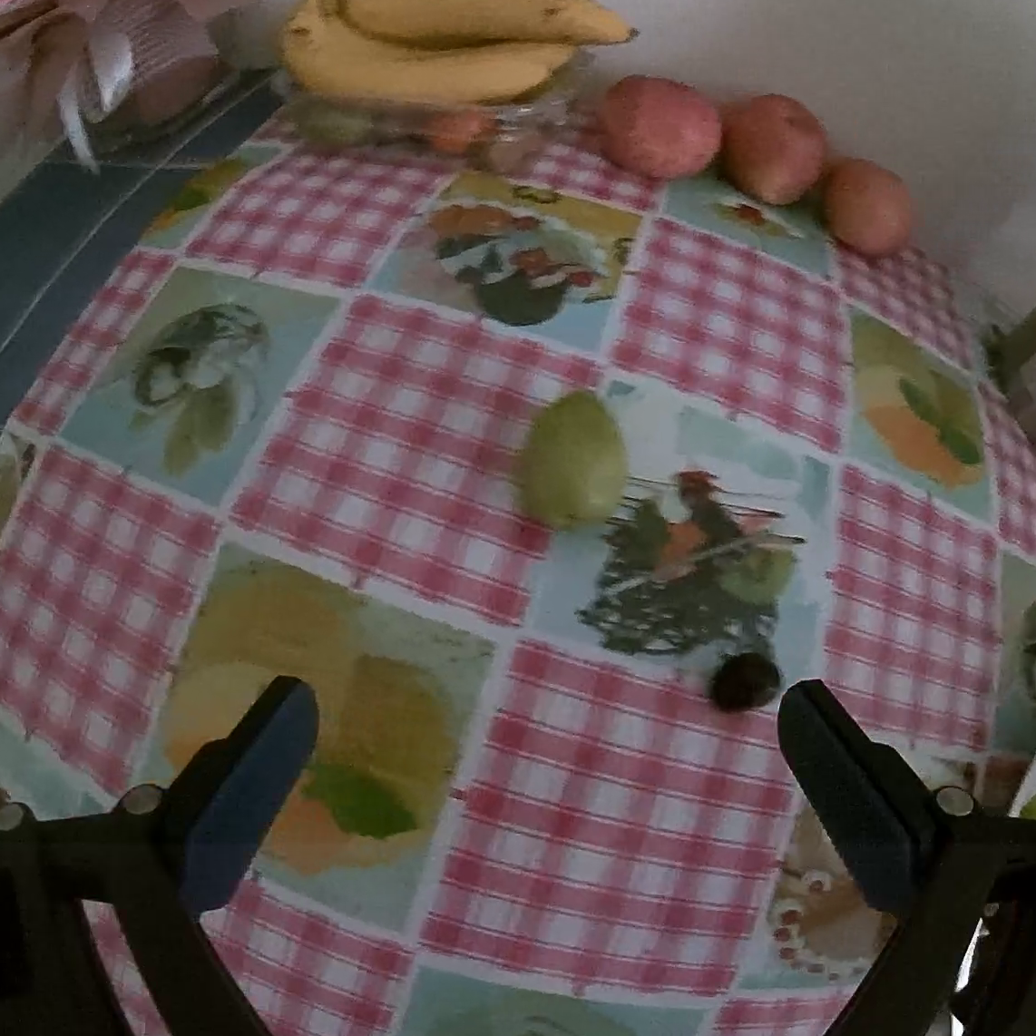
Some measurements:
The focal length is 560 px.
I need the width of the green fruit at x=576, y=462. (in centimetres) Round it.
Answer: 4
